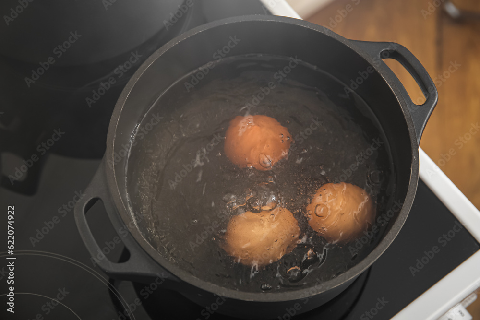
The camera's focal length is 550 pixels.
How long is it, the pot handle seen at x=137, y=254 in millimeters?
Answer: 90
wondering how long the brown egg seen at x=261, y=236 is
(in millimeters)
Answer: 64
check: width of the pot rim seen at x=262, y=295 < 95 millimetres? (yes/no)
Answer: No
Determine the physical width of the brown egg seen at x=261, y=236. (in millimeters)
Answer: 42
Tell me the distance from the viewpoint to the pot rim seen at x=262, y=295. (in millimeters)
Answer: 363
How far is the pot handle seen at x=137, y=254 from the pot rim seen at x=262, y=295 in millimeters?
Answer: 94
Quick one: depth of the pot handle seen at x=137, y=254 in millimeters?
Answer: 387
